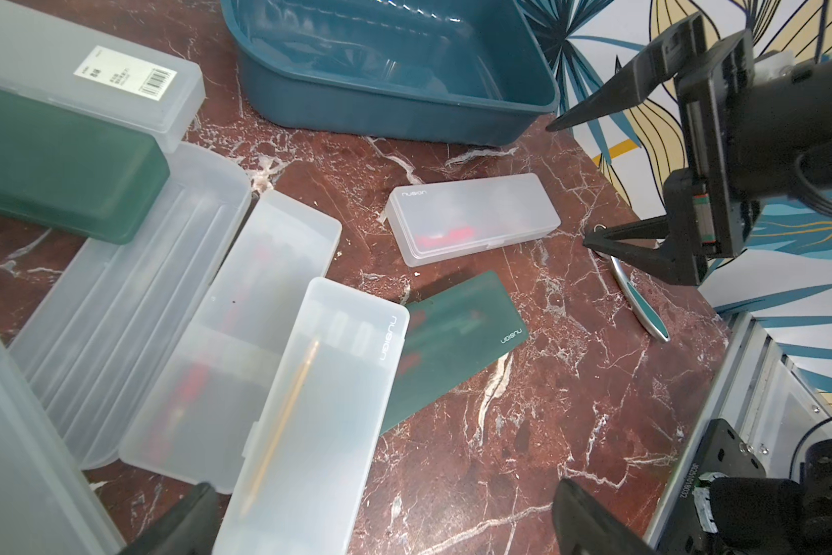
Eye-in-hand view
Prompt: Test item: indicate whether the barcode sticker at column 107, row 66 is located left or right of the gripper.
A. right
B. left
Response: B

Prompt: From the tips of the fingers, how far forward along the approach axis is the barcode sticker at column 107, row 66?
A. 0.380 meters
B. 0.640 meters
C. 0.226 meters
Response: C

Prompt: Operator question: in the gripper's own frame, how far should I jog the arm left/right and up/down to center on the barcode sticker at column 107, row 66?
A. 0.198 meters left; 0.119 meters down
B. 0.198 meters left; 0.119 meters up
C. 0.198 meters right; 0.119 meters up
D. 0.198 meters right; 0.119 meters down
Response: B

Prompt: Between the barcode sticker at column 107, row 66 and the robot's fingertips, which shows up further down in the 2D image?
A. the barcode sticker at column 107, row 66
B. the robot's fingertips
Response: B

